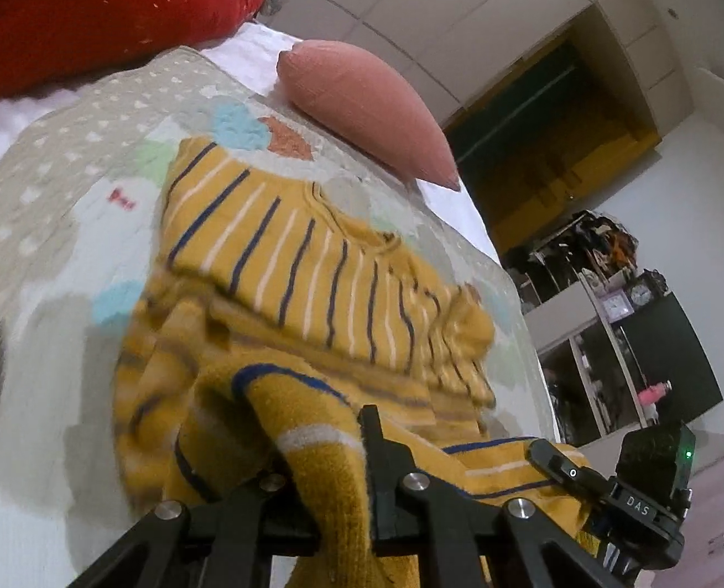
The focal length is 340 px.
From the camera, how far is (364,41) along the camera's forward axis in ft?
5.352

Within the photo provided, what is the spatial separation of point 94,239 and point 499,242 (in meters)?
2.962

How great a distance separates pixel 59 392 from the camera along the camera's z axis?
0.118 m

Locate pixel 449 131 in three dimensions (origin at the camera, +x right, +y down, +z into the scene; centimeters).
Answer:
(82.5, -152.3, 284.1)

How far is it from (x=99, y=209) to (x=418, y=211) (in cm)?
51.7

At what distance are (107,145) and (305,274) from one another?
8.82 inches

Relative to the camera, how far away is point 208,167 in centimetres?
25.2

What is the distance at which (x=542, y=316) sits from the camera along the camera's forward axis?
1.834 m

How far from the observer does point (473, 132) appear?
292.4 cm

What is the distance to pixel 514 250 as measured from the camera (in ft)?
8.229

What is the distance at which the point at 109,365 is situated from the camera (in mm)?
149

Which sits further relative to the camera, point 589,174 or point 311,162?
point 589,174

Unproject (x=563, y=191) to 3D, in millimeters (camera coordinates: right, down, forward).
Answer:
(1704, -903, 2426)

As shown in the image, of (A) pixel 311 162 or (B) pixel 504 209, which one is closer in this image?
(A) pixel 311 162

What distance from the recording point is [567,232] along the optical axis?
215.2 centimetres

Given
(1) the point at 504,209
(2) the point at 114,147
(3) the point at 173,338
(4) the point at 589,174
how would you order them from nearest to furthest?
(3) the point at 173,338 < (2) the point at 114,147 < (4) the point at 589,174 < (1) the point at 504,209

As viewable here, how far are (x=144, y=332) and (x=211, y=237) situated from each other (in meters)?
0.082

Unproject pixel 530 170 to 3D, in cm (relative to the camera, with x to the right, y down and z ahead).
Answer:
(157.8, -118.4, 275.8)

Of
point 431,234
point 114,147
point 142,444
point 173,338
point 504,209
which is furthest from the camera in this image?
point 504,209

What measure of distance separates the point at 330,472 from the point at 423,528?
0.026 m

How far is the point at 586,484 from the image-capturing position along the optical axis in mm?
168

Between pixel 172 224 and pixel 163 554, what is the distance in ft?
0.683

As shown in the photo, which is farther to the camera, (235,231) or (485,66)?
(485,66)
